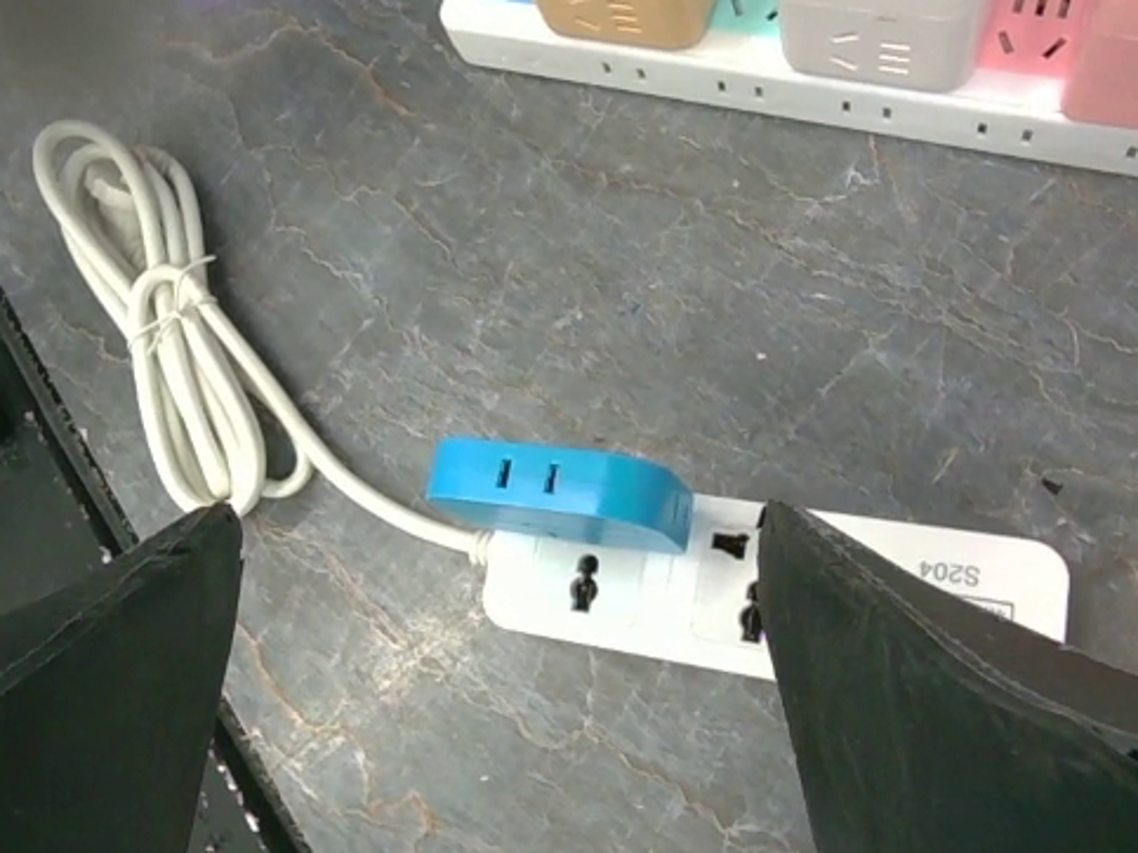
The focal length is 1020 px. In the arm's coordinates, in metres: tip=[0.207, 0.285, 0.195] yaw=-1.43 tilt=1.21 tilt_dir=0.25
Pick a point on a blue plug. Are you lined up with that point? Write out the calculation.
Blue plug: pixel (557, 496)
Spot straight below the gripper: (661, 624)
Error right in the picture ≈ -0.015 m
Error up in the picture ≈ 0.026 m
Picture right, in the arm's axes = (cos(yaw), sin(yaw)) = (cos(-1.43), sin(-1.43)) = (0.140, -0.990)
Picture up, in the arm's axes = (-sin(yaw), cos(yaw)) = (0.990, 0.140)
Move = error right × picture right + error up × picture up = -0.015 × (0.140, -0.990) + 0.026 × (0.990, 0.140) = (0.024, 0.018) m
Goal = tip + move = (0.207, 0.285) + (0.024, 0.018) = (0.231, 0.303) m
Length of the move = √(0.024² + 0.018²) = 0.030 m
Lined up (within 0.02 m)? 0.030 ≥ 0.02, so no
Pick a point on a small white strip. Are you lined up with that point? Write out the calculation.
Small white strip: pixel (653, 597)
Spot straight below the gripper: (661, 624)
Error right in the picture ≈ -0.002 m
Error up in the picture ≈ 0.008 m
Picture right, in the arm's axes = (cos(yaw), sin(yaw)) = (cos(-1.43), sin(-1.43)) = (0.140, -0.990)
Picture up, in the arm's axes = (-sin(yaw), cos(yaw)) = (0.990, 0.140)
Move = error right × picture right + error up × picture up = -0.002 × (0.140, -0.990) + 0.008 × (0.990, 0.140) = (0.008, 0.003) m
Goal = tip + move = (0.207, 0.285) + (0.008, 0.003) = (0.215, 0.288) m
Length of the move = √(0.008² + 0.003²) = 0.009 m
Lined up (within 0.02 m)? 0.009 < 0.02, so yes
